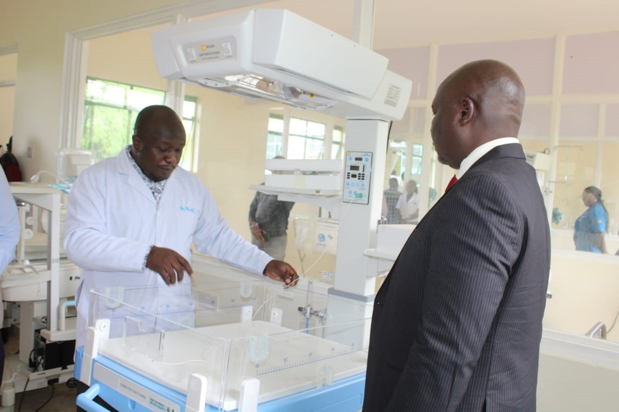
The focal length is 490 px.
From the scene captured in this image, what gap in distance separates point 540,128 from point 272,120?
193cm

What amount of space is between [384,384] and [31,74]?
18.0 feet

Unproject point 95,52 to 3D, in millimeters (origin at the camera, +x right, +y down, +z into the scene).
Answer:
(-2114, -1518, 4895)

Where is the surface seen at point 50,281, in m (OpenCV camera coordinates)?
(-1.44, 0.42, 2.74)

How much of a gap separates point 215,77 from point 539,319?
966 millimetres

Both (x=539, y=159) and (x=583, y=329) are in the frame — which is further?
(x=539, y=159)

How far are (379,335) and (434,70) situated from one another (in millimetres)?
3196

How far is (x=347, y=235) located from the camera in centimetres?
206

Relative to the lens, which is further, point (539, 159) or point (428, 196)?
point (428, 196)

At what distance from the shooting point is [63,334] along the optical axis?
2.72m

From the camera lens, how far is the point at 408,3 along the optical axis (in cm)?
312

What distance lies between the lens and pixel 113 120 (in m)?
6.18

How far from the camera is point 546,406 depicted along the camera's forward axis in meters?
2.15

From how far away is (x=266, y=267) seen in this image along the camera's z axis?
73.3 inches

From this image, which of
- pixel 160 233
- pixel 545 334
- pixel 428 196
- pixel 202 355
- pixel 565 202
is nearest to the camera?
pixel 202 355

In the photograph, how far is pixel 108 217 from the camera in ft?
5.74

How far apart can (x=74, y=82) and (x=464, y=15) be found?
3.45 meters

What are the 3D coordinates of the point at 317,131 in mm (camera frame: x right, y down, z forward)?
(59, -526, 3467)

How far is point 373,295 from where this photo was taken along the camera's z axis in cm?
207

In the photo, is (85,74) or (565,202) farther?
(85,74)

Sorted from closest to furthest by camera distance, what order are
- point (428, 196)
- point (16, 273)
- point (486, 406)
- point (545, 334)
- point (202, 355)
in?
point (486, 406) → point (202, 355) → point (545, 334) → point (16, 273) → point (428, 196)

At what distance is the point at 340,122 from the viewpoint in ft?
10.7

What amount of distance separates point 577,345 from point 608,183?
1.63 m
